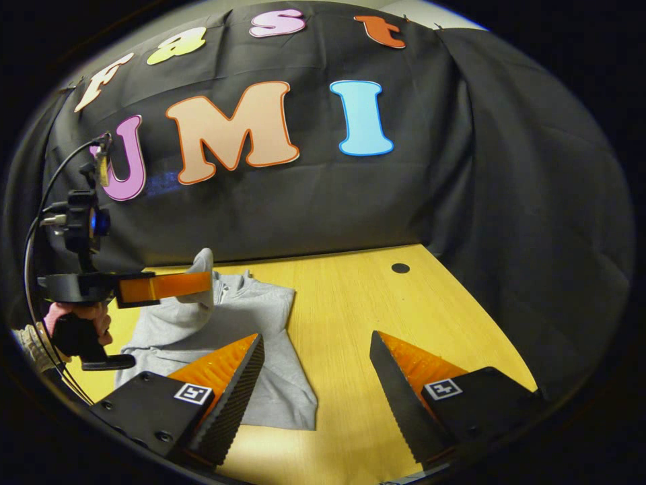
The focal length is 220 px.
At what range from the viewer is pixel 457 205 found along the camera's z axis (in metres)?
0.722

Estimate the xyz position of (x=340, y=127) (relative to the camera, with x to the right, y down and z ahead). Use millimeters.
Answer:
(58, -403, 582)

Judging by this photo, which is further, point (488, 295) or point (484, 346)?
point (488, 295)

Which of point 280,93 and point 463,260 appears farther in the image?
point 463,260

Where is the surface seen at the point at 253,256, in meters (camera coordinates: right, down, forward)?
(-0.234, 0.055, 0.699)

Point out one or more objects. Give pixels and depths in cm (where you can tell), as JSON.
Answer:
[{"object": "sweatshirt", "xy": [261, 323], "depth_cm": 42.5}, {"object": "sleeve", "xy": [202, 269]}]

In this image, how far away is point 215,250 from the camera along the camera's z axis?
67.0cm

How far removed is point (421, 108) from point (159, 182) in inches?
36.76

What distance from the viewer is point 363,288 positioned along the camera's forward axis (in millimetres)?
544

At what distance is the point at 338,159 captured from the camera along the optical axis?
62.0 cm

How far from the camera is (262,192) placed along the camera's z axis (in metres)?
0.621

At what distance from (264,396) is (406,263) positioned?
1.882ft

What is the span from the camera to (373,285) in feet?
1.821

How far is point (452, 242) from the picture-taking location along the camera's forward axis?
0.786 metres

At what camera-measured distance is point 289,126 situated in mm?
554

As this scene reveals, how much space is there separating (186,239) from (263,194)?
0.322m

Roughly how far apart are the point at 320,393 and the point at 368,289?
12.86 inches

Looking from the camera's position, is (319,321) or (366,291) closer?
(319,321)
